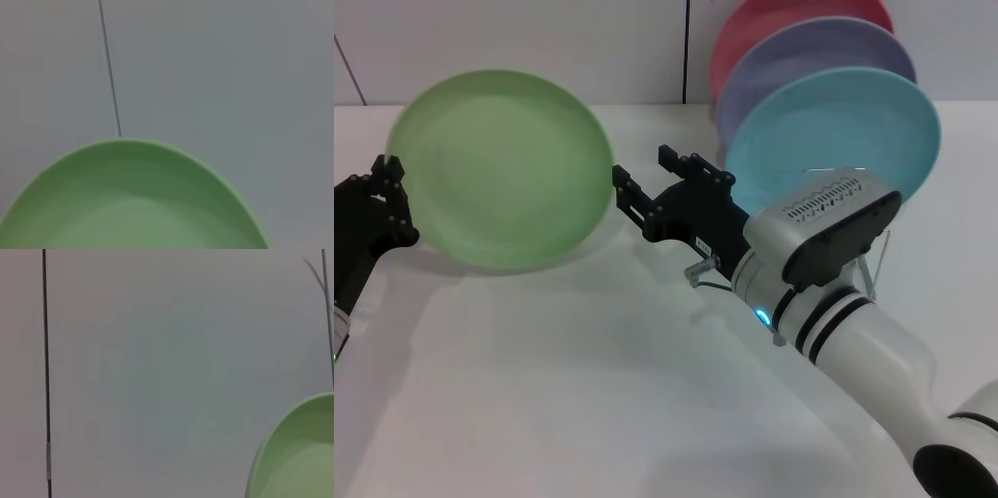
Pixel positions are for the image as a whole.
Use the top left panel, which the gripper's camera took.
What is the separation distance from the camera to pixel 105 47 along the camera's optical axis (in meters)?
0.51

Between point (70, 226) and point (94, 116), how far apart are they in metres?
0.20

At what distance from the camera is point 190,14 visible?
452mm

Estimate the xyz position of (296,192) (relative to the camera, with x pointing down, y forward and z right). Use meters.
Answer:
(0.060, 0.426, 0.113)

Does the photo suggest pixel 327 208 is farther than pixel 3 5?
No

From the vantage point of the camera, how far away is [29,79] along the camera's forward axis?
570 mm

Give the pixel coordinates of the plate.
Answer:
[136, 232]

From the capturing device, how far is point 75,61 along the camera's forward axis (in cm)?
53.4

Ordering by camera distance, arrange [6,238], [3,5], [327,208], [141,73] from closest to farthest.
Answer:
[6,238] < [327,208] < [141,73] < [3,5]

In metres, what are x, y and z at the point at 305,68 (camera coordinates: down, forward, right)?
(-0.047, 0.404, 0.115)

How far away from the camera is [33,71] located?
1.854ft

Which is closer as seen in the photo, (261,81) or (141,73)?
(261,81)

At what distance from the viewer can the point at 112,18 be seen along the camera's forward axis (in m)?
0.50

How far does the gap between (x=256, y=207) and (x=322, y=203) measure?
60 millimetres

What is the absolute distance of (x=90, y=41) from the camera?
519 mm

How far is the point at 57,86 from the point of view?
0.55 meters

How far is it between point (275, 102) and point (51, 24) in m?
0.26

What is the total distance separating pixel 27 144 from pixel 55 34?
13.4 centimetres
